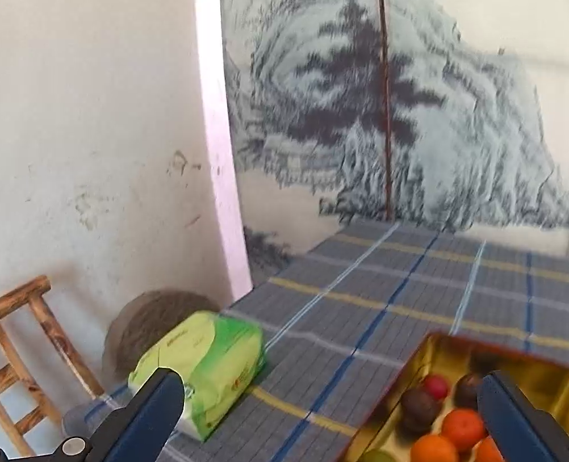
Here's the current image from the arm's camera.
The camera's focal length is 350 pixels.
[request] Quick check: how far is the green packet at (209, 373) from the surface at (217, 121) (meters)?
[reply] approx 0.903 m
[request] closer one? the green packet at (209, 373) / the surface at (379, 171)
[reply] The green packet at (209, 373), by the look of it.
[request] does the surface at (217, 121) exceed 0.5 m in distance from the camera
Answer yes or no.
[reply] yes
[request] From where this photo was taken, how far away is the surface at (273, 382) (meters)?
[reply] About 0.354 m from the camera.
[request] Estimate depth: the surface at (201, 228). Report lengths in meters.
[reply] The surface at (201, 228) sits about 1.132 m away.
[request] For this image, determine the depth of the surface at (452, 90). Report lengths in meters.
[reply] I'd say 0.685 m.
